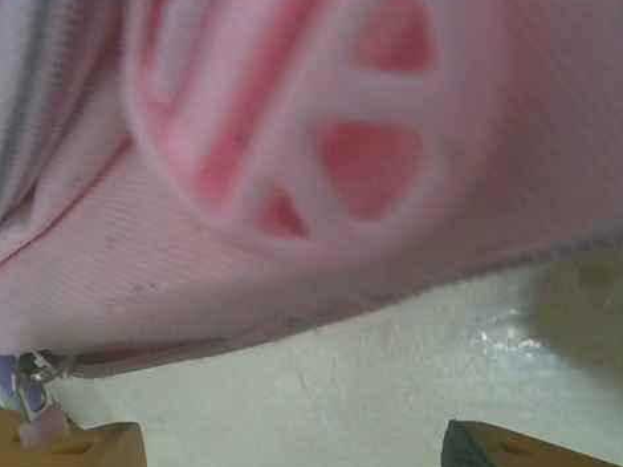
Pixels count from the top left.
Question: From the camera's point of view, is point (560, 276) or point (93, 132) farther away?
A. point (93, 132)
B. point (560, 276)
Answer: B.

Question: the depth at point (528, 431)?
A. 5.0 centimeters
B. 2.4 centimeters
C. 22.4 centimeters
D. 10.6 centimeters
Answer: D.

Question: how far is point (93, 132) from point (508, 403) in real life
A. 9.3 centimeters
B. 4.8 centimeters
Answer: A.

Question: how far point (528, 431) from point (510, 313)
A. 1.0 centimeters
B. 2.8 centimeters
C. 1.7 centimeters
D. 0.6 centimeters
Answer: B.

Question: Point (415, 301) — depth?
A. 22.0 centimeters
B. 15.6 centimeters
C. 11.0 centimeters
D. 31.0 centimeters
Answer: C.

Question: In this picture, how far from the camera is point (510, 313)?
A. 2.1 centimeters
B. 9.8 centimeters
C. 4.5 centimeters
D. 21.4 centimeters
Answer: B.

